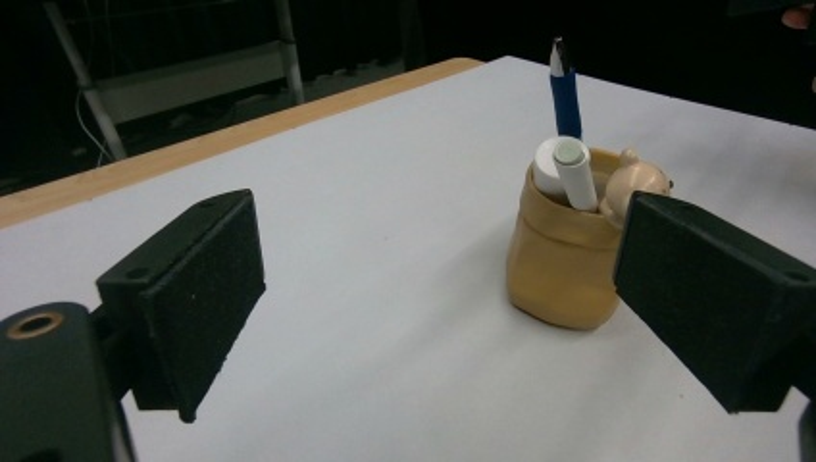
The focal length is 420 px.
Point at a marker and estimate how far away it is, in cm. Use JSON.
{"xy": [570, 154], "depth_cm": 16.0}
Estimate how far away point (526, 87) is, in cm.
55.5
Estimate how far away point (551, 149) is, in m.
0.205
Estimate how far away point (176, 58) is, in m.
1.825
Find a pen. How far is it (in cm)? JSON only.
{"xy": [562, 72], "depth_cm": 19.3}
